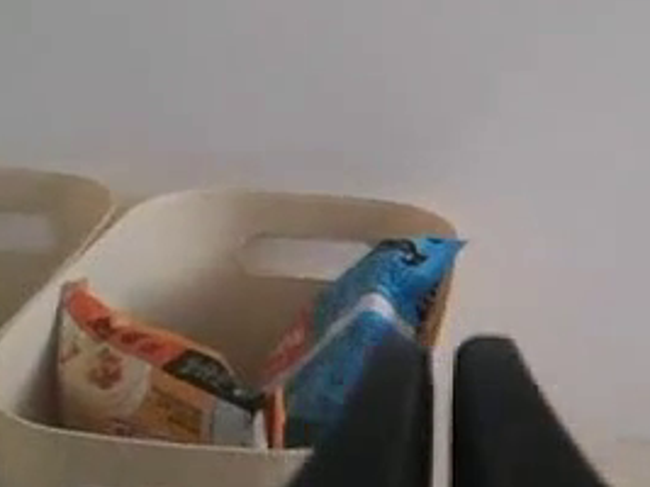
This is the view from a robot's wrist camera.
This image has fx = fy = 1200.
[request] how far apart the surface at <59, 76> and the surface at <359, 449>
Measure in centimetres. Format: JSON
[reply] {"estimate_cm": 62.0}
[request] Okay, the surface at <169, 402> versus the surface at <359, 449>: which one's closer to the camera? Format: JSON
[reply] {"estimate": "surface at <359, 449>"}
[request] Which is nearer in depth, the surface at <59, 76> or the surface at <71, 317>? Format: JSON
[reply] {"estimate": "surface at <71, 317>"}
[request] distance camera the surface at <346, 169>
Measure in centimetres. Format: JSON
[reply] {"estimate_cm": 67.5}
[request] Can you tell how far the surface at <480, 113> is from the camera? Measure in centimetres. Format: JSON
[reply] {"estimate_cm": 64.3}
